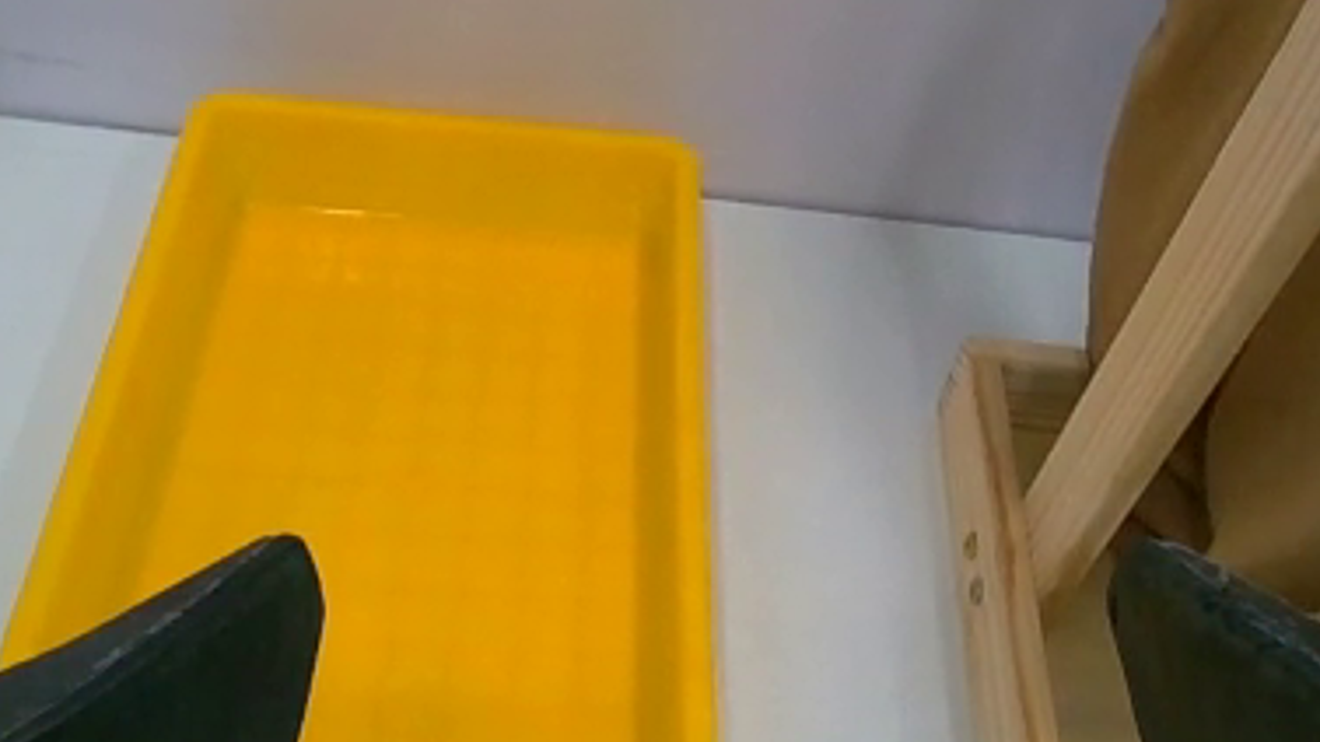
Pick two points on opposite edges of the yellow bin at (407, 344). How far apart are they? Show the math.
Physical size ≈ 24.3 cm
Edges: (69, 459), (705, 499)
Apparent size = sqrt((705 - 69)^2 + (499 - 459)^2) = 637 px
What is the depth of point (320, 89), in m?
0.701
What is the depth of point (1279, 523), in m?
0.479
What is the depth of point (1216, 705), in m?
0.122
